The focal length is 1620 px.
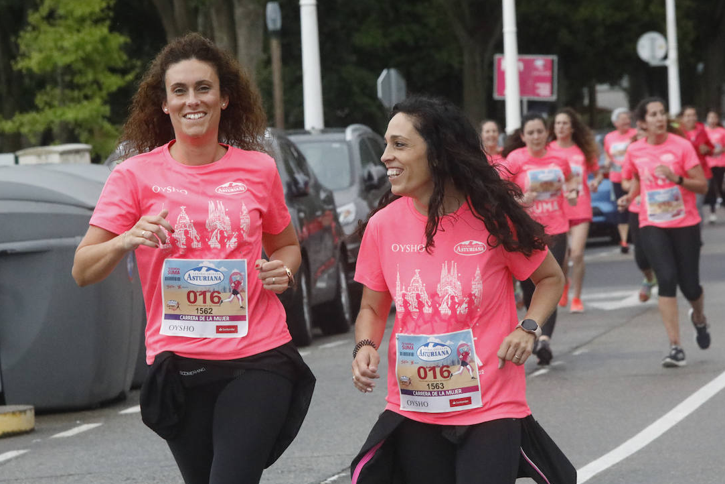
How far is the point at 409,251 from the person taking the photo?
4.56 m

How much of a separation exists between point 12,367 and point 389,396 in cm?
588

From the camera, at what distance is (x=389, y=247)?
4617mm

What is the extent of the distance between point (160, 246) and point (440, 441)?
940 mm

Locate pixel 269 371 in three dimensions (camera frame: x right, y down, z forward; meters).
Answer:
(-0.26, 0.37, 4.62)

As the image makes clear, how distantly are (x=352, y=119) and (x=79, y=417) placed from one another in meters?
30.8

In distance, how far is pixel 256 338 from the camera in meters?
4.64

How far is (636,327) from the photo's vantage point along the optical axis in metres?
13.9

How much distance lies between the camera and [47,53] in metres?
36.4

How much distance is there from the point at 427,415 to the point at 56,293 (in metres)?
5.80

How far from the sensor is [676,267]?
11153 millimetres

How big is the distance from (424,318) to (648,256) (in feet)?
22.7

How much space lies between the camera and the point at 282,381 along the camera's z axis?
4.64m

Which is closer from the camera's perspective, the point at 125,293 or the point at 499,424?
the point at 499,424

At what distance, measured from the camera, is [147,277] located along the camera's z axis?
15.5 feet

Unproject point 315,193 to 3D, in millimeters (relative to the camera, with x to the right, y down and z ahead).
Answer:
(-416, -431, 14390)

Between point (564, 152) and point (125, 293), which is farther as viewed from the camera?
point (564, 152)

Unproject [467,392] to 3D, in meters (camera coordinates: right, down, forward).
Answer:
(0.29, 0.41, 4.44)

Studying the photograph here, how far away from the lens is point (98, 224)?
462cm

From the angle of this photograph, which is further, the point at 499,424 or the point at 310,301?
the point at 310,301

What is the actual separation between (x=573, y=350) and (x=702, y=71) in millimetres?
53531

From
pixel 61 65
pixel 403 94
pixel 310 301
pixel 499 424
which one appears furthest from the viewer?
pixel 61 65

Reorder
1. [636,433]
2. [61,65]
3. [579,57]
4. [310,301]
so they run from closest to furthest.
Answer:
[636,433] → [310,301] → [61,65] → [579,57]
